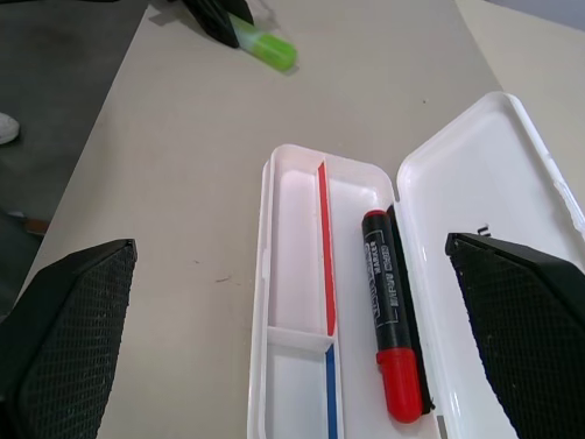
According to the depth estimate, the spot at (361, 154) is 0.36 metres from the camera.
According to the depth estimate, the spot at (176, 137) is 0.31 metres from the camera.
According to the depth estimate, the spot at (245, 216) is 0.29 metres from the camera.
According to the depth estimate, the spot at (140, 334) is 0.22 metres from the camera.
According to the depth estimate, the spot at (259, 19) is 0.44 metres from the camera.
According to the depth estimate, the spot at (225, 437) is 0.20 metres from the camera.
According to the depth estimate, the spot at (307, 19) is 0.47 metres from the camera.
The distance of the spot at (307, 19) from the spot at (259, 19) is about 0.06 metres.
